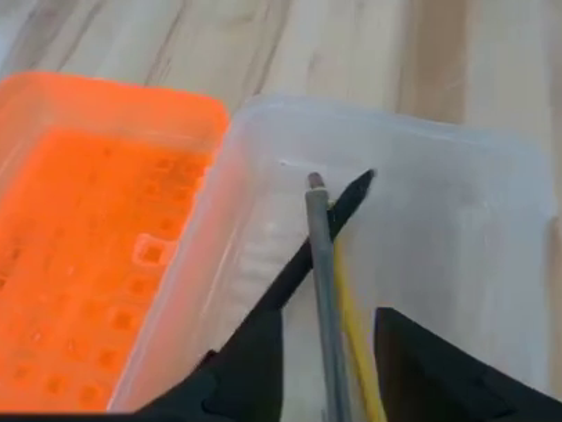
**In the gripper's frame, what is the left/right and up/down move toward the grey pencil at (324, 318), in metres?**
0.003 metres right, 0.034 metres down

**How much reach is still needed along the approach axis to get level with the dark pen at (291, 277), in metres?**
0.073 metres

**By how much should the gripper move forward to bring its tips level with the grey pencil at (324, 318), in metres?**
0.070 metres

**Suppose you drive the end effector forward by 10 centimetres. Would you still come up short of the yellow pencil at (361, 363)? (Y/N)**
N

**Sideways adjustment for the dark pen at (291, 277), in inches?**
0.4 inches left

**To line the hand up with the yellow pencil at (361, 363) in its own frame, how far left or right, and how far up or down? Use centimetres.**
1.7 centimetres right, 4.6 centimetres down

